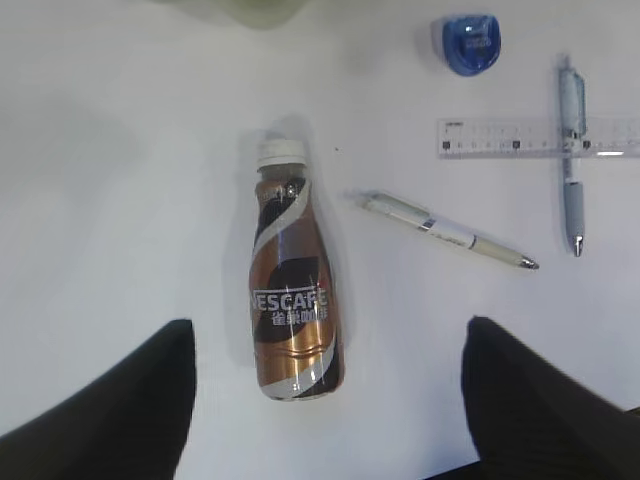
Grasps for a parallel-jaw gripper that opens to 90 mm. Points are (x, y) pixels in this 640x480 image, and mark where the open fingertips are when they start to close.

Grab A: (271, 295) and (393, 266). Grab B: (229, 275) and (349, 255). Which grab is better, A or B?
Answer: B

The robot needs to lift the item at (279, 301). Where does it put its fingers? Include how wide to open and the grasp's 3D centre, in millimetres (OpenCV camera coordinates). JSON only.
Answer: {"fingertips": [[232, 268], [347, 256]], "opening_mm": 77, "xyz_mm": [-20, 26, 325]}

